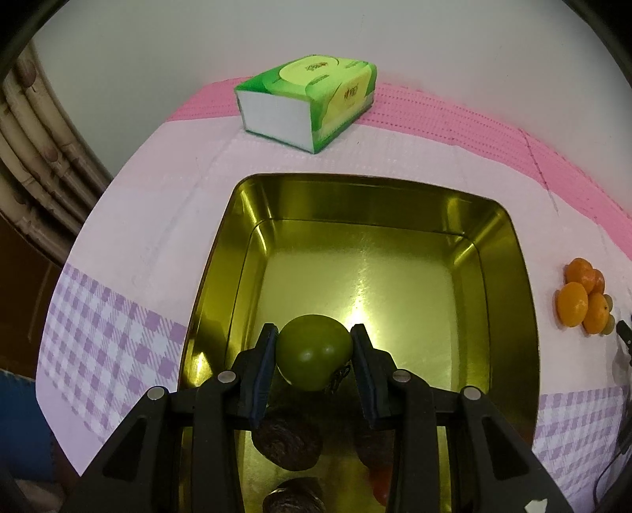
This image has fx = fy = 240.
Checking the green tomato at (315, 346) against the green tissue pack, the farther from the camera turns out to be the green tissue pack.
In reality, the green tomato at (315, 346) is 3.2 centimeters wide.
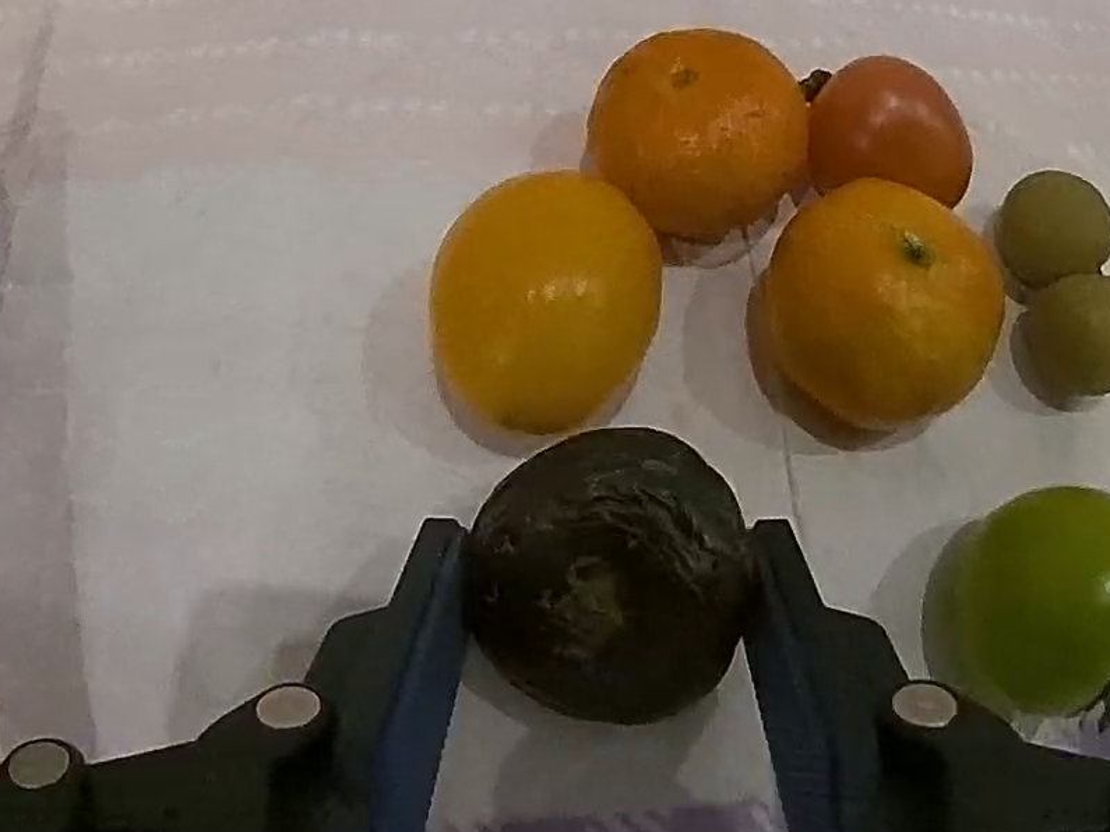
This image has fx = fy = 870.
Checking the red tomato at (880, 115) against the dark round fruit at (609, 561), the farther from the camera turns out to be the red tomato.
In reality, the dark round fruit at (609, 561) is 3.5 centimeters wide.
